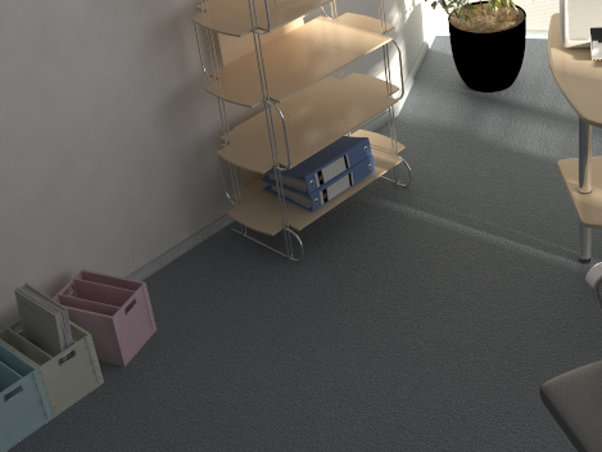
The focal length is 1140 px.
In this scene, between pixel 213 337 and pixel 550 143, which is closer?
pixel 213 337

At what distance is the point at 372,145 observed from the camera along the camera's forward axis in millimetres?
4301

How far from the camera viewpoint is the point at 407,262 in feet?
12.8

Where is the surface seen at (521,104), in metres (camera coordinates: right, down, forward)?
(0.92, -0.51, 4.70)

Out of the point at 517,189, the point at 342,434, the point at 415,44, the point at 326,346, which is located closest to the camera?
the point at 342,434

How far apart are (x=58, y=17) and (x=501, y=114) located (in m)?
1.98

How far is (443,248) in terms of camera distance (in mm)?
3935

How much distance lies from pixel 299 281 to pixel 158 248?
532 millimetres

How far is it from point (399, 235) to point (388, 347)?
0.59 meters

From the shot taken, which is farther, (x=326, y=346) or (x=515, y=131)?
(x=515, y=131)

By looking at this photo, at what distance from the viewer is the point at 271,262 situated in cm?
400

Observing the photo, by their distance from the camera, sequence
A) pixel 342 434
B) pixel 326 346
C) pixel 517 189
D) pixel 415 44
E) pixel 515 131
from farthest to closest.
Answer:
pixel 415 44 → pixel 515 131 → pixel 517 189 → pixel 326 346 → pixel 342 434

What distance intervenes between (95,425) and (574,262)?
5.29 feet

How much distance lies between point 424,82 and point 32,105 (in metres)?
2.02

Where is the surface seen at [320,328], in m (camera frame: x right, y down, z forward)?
(0.06, 0.32, 3.67)

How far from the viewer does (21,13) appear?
131 inches

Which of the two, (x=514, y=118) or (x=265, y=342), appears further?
(x=514, y=118)

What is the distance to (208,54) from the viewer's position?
391 centimetres

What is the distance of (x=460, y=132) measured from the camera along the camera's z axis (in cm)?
456

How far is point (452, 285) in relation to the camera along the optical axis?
3761 mm

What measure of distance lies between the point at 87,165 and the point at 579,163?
1.57m

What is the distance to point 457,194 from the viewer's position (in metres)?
4.20

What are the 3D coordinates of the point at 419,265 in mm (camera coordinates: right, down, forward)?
(402, 133, 3875)
